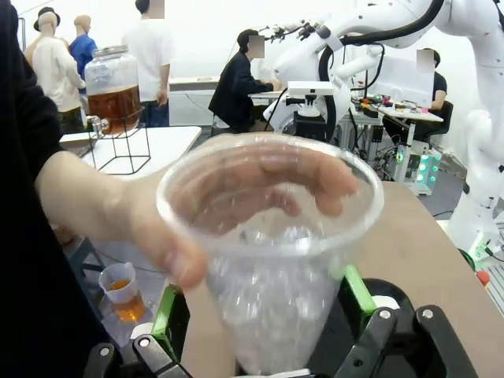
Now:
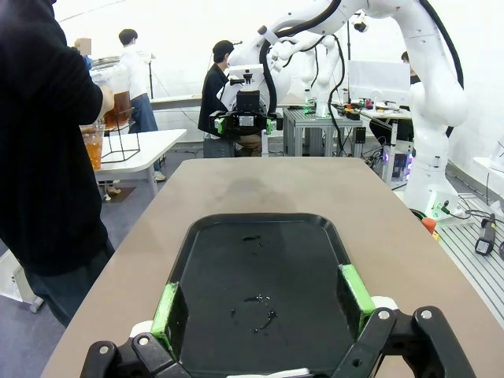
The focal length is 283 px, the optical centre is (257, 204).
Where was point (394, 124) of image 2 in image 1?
[412, 125]
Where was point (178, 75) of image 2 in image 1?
[183, 56]
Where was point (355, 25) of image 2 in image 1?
hidden
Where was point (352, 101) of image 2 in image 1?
[367, 95]
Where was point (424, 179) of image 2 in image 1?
[473, 219]
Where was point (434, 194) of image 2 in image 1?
[480, 235]
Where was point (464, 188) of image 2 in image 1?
hidden
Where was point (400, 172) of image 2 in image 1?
[412, 172]
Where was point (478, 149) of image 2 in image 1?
hidden
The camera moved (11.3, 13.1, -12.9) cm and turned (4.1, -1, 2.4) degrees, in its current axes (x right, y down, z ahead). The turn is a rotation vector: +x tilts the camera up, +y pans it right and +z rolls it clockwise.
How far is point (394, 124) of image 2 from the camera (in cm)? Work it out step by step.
In image 1: (412, 125)
Lens distortion: too large to triangulate
Depth by eye ~ 241.2 cm
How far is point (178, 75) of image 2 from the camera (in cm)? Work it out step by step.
In image 1: (183, 56)
Lens distortion: too large to triangulate
Depth by eye ~ 356.7 cm
